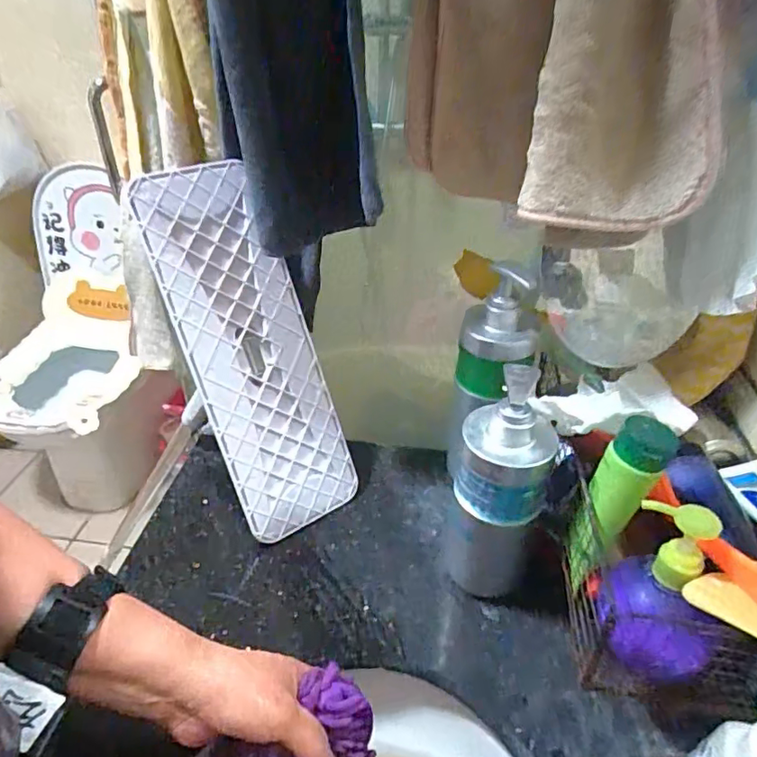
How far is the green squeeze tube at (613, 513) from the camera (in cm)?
41.5
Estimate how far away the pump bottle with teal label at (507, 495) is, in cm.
48.4
